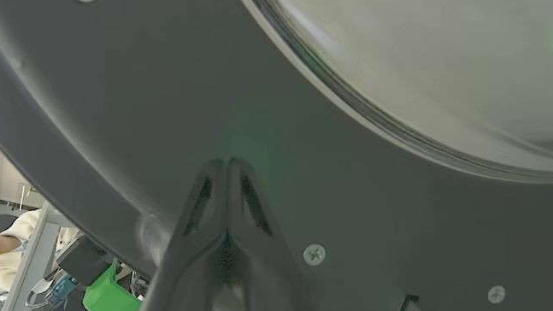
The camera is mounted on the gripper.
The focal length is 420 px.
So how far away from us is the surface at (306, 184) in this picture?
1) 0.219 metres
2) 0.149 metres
2
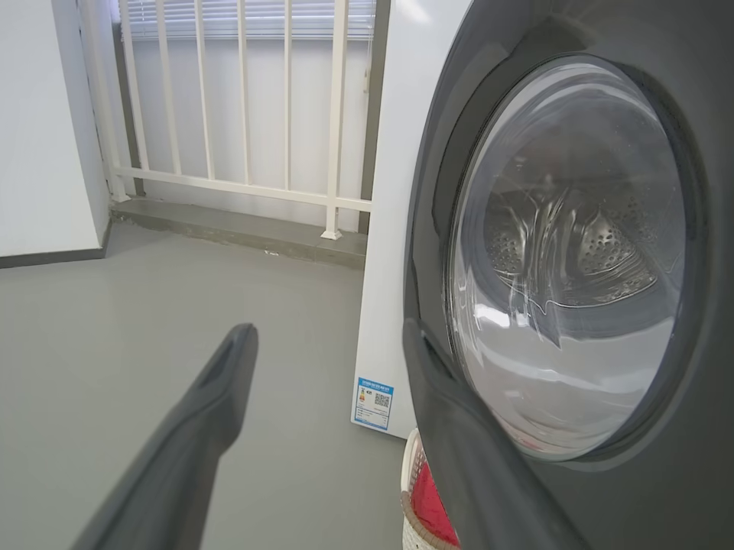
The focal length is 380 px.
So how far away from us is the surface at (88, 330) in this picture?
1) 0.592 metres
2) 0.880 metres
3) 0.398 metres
2
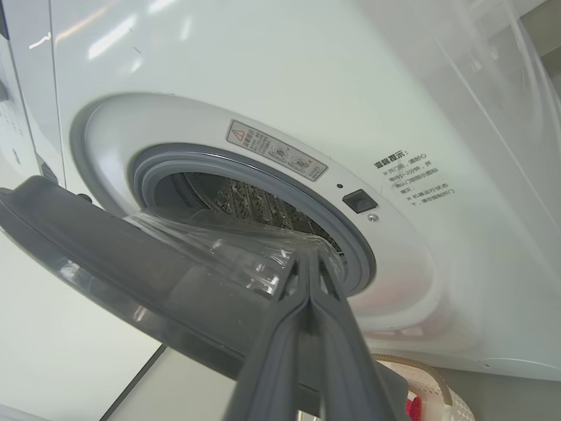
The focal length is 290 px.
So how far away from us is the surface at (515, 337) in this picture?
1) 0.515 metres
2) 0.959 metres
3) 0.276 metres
3
